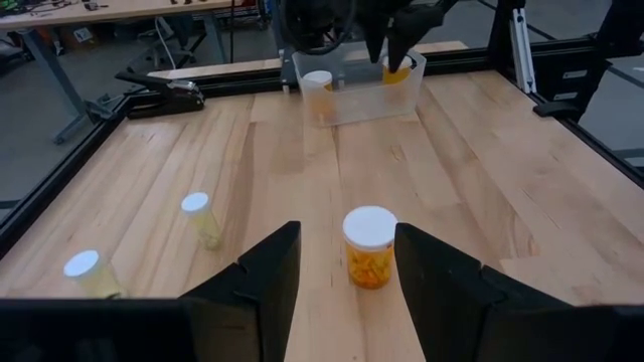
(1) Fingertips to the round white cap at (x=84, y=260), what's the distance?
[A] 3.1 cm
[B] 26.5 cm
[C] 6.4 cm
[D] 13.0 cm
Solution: B
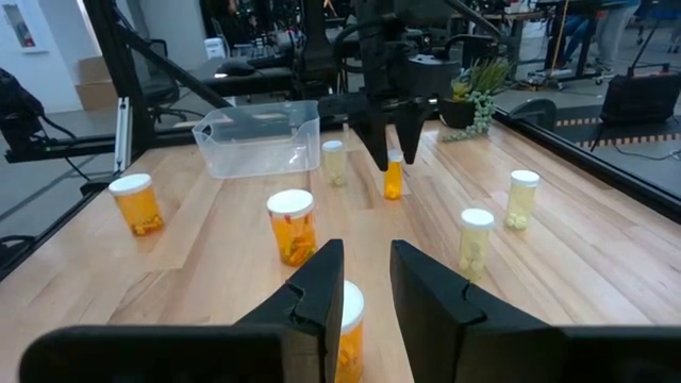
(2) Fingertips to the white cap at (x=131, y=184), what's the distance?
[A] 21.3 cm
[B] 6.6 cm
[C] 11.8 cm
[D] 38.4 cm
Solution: D
